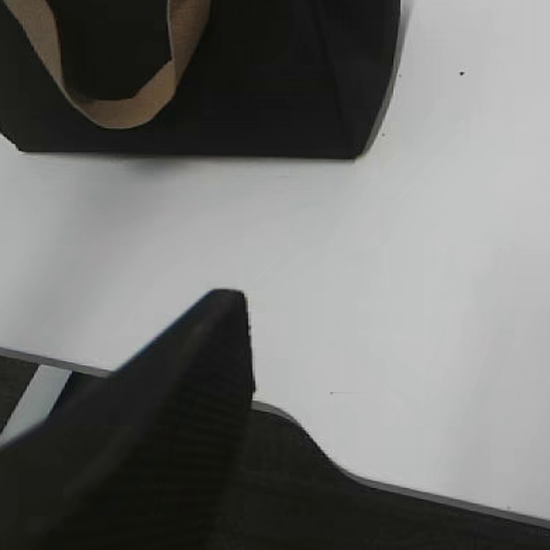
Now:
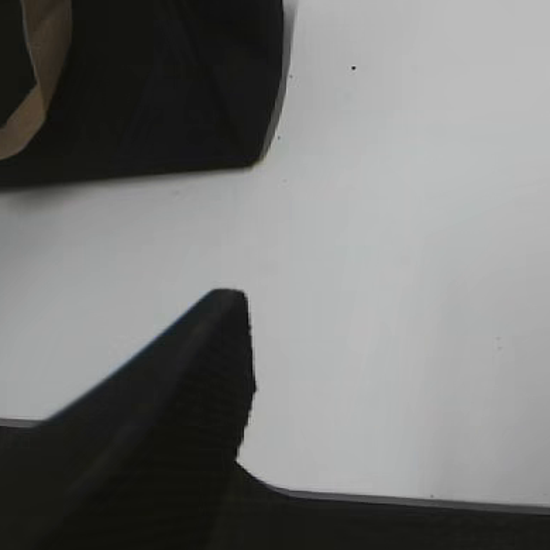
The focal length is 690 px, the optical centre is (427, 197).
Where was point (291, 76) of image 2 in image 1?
[401, 75]
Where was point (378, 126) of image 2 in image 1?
[482, 132]
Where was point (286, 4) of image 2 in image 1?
[403, 3]
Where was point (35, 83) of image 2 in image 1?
[170, 59]
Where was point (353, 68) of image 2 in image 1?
[461, 73]
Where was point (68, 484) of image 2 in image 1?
on the gripper
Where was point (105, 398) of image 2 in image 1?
on the gripper
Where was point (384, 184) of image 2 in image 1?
[482, 190]
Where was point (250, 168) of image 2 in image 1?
[353, 162]
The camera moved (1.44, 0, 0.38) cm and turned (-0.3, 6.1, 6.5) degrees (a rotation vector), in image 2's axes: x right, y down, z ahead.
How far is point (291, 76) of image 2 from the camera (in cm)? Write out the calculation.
Same point in image 1: (401, 75)
Lens distortion: small
Without the rotation = (401, 75) rotated by (0.3, -6.1, -6.5) degrees = (313, 78)
Disparity in x = 313 - 291 = 22 px
Pixels from centre = 313 - 427 = -114 px
Depth = (focal length * move right - pixels from centre * move ahead) / disparity = (690 * 1.44 - (-114) * 0.38) / 22 = (993.6 - (-43.32)) / 22 = 1036.92 / 22 = 47.1 cm
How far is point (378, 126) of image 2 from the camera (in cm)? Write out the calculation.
Same point in image 1: (482, 132)
Lens distortion: small
Without the rotation = (482, 132) rotated by (0.3, -6.1, -6.5) degrees = (401, 127)
Disparity in x = 401 - 378 = 23 px
Pixels from centre = 401 - 427 = -26 px
Depth = (focal length * move right - pixels from centre * move ahead) / disparity = (690 * 1.44 - (-26) * 0.38) / 23 = (993.6 - (-9.88)) / 23 = 1003.48 / 23 = 43.6 cm
